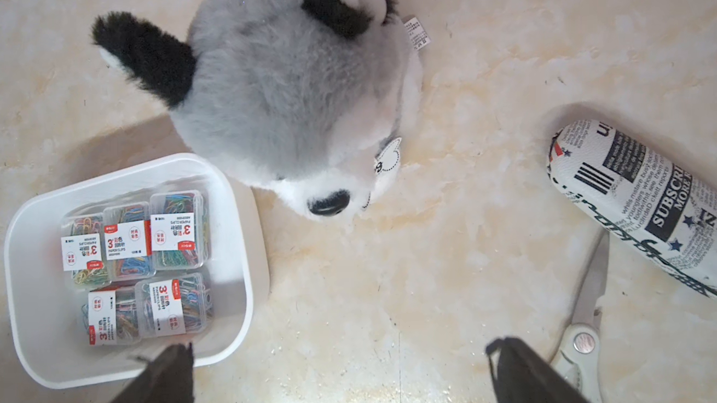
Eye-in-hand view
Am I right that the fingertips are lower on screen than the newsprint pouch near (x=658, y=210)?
Yes.
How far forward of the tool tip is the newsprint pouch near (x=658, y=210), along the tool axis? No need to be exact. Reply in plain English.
About 16 cm along the axis.
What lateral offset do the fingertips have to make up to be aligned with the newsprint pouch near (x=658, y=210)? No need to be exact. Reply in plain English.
23 cm to the right or so.
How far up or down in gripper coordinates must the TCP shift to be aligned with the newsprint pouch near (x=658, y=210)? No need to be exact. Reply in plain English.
It's 6 cm down.
